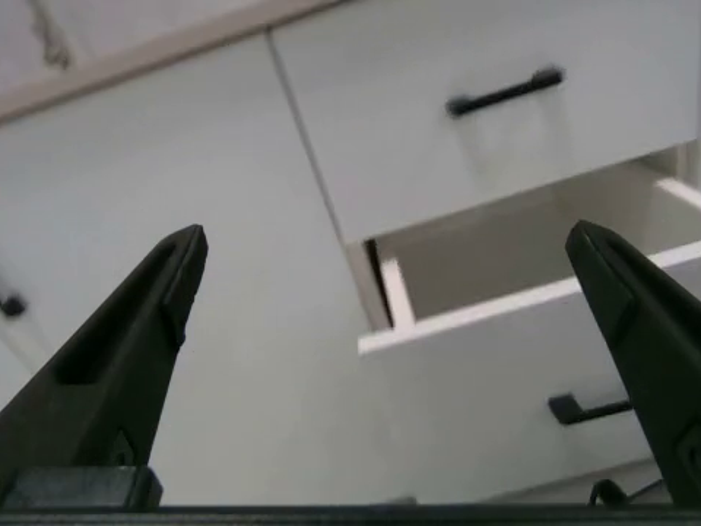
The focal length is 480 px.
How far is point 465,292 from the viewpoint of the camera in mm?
632

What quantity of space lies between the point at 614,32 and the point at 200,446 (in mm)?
630

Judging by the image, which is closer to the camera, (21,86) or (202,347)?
(21,86)

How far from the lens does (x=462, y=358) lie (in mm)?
355

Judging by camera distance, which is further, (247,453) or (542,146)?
(247,453)

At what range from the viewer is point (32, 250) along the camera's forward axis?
0.475 m

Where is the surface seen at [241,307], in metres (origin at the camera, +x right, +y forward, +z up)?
(-0.117, 0.514, -0.048)

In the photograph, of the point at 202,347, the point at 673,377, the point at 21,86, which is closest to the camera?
the point at 673,377

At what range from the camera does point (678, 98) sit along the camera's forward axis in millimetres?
446

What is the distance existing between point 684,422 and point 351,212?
40.4 centimetres

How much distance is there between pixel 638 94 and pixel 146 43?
0.437 meters

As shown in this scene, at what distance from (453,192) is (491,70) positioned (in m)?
0.114

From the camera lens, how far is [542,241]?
681 millimetres

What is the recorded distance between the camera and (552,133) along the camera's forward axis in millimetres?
452

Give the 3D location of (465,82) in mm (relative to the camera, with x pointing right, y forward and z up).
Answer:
(103, 428, 162)

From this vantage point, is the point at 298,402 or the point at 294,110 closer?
the point at 294,110

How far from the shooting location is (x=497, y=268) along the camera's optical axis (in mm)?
659

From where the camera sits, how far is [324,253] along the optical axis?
493mm

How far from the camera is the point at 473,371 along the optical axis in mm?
361

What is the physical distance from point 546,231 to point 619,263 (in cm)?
63.4

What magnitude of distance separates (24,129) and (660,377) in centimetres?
50.1

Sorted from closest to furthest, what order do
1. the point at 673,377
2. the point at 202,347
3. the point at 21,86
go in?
the point at 673,377
the point at 21,86
the point at 202,347

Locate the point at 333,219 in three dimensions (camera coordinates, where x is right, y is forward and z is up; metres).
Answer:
(-0.017, 0.481, 0.043)
